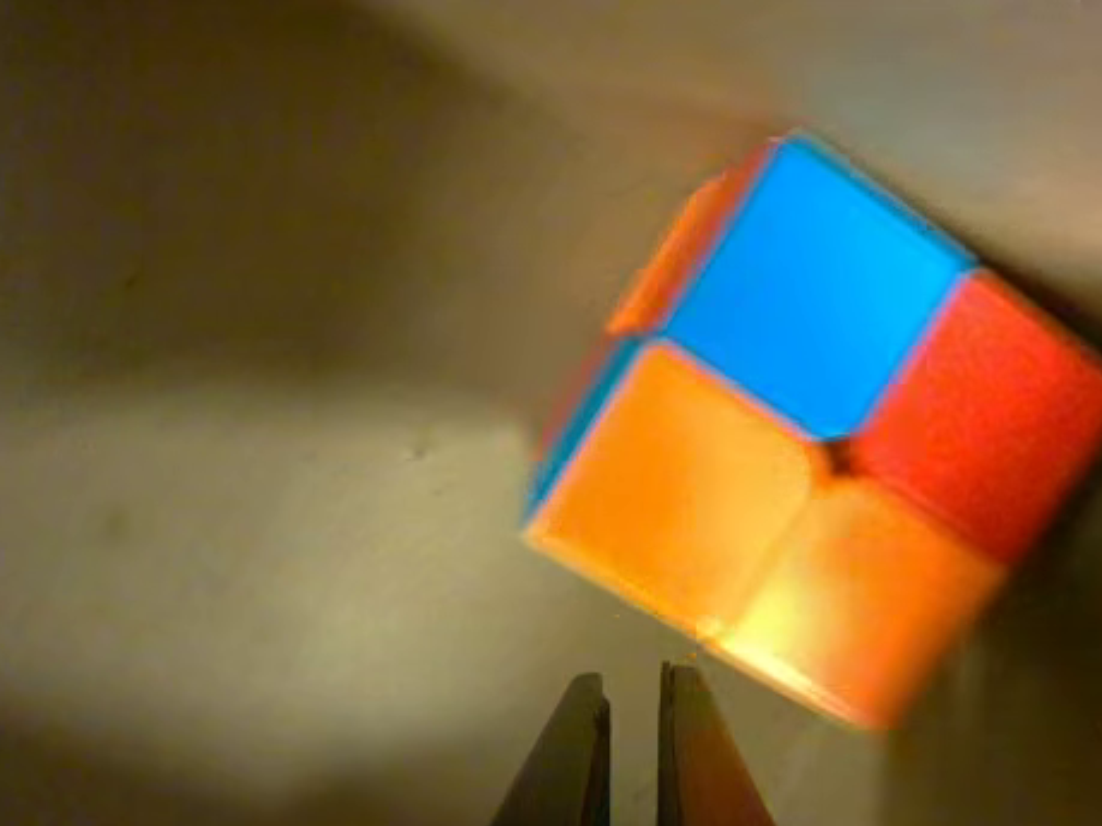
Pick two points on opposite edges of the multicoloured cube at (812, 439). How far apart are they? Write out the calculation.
True size: about 5.2 cm
Edge pixels: (678, 628), (955, 241)
Size in pixels = sqrt((955 - 678)^2 + (628 - 241)^2) = 476 px
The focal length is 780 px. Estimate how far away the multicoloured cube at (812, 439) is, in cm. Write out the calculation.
Depth = focal length * true size / size in pixels = 780 * 5.2 / 476 = 8.5 cm
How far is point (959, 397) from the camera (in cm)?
8.5
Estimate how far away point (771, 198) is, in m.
0.082
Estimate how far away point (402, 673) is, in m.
0.138
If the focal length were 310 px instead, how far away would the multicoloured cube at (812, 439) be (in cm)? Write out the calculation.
Depth = focal length * true size / size in pixels = 310 * 5.2 / 476 = 3.4 cm
